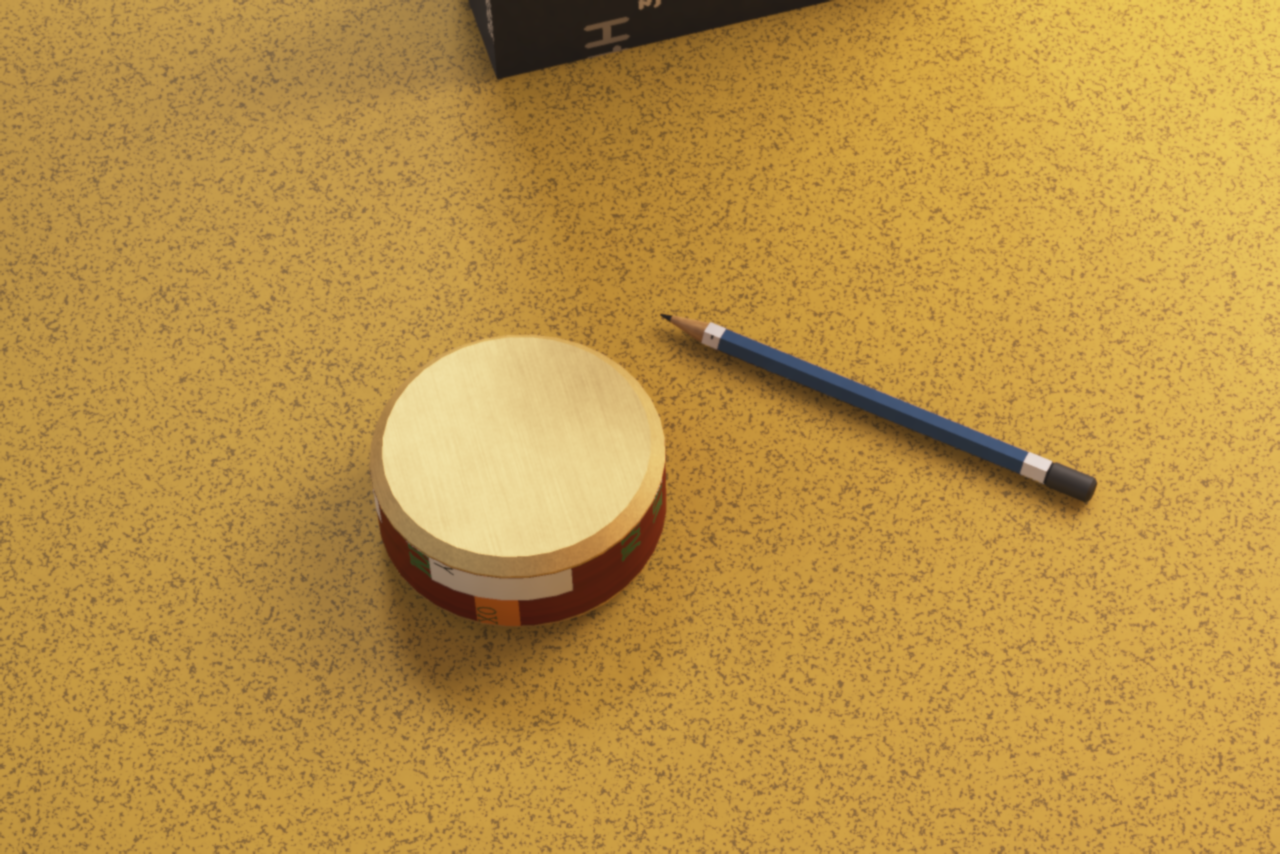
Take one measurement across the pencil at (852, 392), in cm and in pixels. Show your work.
Real size ≈ 14.4 cm
Endpoints: (660, 313), (1094, 491)
Size in pixels = √((1094 − 660)² + (491 − 313)²) = 469 px
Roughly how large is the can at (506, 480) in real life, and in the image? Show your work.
Real size ≈ 8.3 cm
Endpoints: (372, 484), (665, 477)
Size in pixels = √((665 − 372)² + (484 − 477)²) = 293 px
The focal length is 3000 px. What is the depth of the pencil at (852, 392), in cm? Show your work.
Distance = focal length × real size / size in pixels = 3000 × 14.4 / 469 = 92.1 cm
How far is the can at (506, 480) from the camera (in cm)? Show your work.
Distance = focal length × real size / size in pixels = 3000 × 8.3 / 293 = 85.0 cm
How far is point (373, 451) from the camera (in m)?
0.86
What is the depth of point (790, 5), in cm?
99.8
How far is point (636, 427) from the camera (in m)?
0.86
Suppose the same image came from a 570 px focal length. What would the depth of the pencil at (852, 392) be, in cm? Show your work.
Distance = focal length × real size / size in pixels = 570 × 14.4 / 469 = 17.5 cm
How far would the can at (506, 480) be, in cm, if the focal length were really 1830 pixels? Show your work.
Distance = focal length × real size / size in pixels = 1830 × 8.3 / 293 = 51.8 cm
